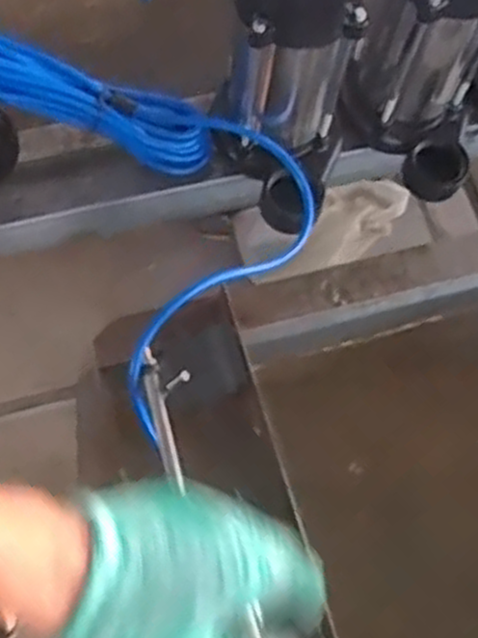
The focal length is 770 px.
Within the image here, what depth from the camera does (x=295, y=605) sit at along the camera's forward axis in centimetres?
38.5

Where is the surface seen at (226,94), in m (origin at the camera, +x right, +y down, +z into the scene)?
(-0.011, -0.204, 0.701)

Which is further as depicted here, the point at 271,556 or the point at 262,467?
the point at 262,467

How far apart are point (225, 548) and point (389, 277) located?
1.254 ft

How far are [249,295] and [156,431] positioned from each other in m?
0.165

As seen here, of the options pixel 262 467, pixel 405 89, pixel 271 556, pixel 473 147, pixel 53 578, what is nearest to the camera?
pixel 53 578

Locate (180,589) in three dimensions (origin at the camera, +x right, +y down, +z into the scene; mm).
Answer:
(-27, 125, 354)

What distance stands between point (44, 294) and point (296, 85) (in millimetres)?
922

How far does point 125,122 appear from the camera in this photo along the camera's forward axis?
670 millimetres

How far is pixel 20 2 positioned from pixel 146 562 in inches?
25.43

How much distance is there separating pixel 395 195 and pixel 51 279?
2.157ft

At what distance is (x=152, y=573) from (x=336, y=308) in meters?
0.376

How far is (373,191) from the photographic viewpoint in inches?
54.44

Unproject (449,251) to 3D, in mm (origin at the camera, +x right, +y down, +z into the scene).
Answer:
(193, -62, 714)

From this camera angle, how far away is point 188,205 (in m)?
0.744

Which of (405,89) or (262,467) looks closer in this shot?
(262,467)

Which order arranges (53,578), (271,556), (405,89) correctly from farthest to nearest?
1. (405,89)
2. (271,556)
3. (53,578)

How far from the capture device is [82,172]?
28.53 inches

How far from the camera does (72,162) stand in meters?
0.726

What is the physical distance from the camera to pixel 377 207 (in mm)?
1385

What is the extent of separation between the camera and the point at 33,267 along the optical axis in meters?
1.467

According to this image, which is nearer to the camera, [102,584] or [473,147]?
[102,584]

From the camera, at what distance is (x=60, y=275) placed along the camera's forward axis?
145.9 cm
